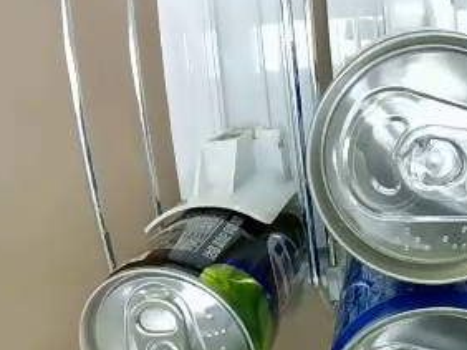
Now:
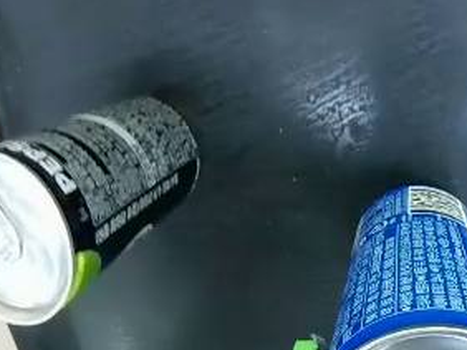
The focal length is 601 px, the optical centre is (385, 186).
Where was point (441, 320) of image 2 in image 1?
moved
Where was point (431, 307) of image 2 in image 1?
moved
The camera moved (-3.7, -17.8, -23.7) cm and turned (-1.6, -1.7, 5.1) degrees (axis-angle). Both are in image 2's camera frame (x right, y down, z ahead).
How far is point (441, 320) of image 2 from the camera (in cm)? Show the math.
Match in image 1: it moved, so can't triangulate
Estimated depth ≈ 11.9 cm
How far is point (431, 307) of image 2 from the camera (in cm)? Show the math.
Match in image 1: it moved, so can't triangulate
Estimated depth ≈ 12.6 cm
